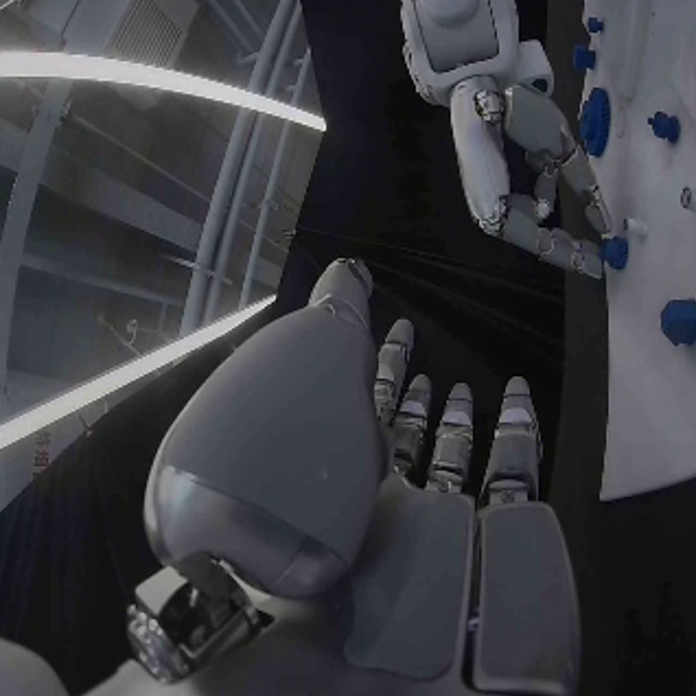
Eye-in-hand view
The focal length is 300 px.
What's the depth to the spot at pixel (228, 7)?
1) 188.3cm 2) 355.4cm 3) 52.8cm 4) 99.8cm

1

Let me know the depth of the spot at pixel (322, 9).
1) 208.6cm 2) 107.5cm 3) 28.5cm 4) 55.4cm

2

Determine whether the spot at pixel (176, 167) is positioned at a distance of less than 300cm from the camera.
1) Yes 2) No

1

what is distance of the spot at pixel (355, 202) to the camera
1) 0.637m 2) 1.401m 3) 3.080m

2

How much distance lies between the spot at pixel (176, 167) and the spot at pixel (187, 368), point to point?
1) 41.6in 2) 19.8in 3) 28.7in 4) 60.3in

4

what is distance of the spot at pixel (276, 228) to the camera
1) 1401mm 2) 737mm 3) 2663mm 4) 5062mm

3

